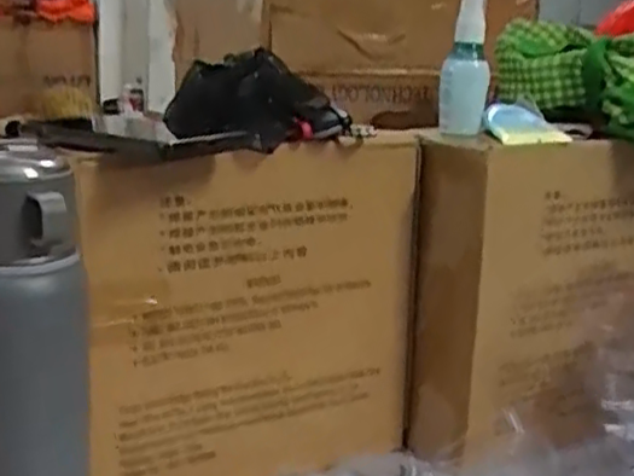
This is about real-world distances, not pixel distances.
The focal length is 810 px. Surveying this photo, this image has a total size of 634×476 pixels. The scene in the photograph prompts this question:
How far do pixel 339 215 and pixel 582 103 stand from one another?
0.843ft

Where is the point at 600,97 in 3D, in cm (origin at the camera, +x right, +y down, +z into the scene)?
(24.2, -12.0, 70.3)

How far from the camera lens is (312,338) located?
2.130 feet

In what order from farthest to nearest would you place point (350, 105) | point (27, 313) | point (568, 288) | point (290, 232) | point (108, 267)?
point (350, 105) → point (568, 288) → point (290, 232) → point (108, 267) → point (27, 313)

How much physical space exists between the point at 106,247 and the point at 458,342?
11.59 inches

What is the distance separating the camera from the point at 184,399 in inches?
23.73

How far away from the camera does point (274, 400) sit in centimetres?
64.4

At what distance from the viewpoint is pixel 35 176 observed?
17.49 inches

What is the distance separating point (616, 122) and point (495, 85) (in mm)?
146

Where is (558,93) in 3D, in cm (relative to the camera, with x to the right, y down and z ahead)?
(21.4, -12.8, 72.9)

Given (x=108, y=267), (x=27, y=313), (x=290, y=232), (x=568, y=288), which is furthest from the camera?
(x=568, y=288)

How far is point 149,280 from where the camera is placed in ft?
1.874

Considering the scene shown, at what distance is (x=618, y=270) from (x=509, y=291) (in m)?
0.120

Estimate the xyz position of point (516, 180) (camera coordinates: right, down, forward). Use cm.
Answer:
(15.4, -4.4, 63.5)

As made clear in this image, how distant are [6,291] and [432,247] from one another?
0.368m

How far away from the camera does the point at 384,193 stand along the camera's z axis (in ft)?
2.129

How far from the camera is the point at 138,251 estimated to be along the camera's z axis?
0.555 m

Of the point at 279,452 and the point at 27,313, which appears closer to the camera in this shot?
the point at 27,313

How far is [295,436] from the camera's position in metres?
0.655

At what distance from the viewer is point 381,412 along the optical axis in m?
0.682

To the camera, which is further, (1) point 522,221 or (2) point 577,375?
(2) point 577,375

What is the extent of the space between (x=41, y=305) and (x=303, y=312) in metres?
0.236

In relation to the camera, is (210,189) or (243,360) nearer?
(210,189)
